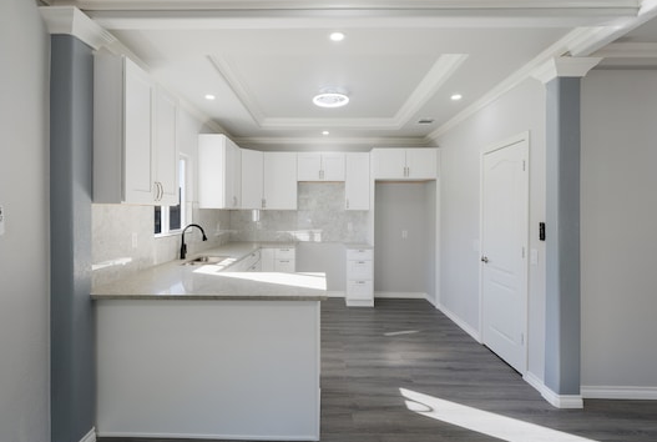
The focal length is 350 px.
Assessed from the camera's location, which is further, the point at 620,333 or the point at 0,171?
the point at 620,333

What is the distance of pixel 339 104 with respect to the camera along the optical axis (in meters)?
3.56

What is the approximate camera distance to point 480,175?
3.76 meters

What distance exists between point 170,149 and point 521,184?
292 cm

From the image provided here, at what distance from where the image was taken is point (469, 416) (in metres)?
2.49

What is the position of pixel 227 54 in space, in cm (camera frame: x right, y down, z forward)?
(-79, -130, 269)

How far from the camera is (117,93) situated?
2.08m

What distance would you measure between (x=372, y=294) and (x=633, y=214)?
331 centimetres

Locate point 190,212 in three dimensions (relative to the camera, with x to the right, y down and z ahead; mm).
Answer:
(-1578, -98, 4005)

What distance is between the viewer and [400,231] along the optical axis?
575 cm

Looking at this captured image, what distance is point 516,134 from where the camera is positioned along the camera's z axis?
3070 mm

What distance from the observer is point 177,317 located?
2203 millimetres

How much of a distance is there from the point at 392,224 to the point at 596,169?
3300mm

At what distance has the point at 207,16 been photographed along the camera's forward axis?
1935 mm

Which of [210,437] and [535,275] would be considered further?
[535,275]

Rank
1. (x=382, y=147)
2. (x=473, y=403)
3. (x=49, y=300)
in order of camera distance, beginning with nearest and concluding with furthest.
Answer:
(x=49, y=300)
(x=473, y=403)
(x=382, y=147)

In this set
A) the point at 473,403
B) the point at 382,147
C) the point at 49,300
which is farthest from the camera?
the point at 382,147

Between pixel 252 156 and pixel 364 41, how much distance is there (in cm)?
326

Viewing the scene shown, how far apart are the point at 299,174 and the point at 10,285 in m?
4.03

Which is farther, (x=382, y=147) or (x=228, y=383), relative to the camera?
(x=382, y=147)

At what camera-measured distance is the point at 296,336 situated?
220 cm

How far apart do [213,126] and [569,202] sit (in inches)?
158

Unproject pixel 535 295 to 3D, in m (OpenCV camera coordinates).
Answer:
(1.68, 0.60, 2.88)
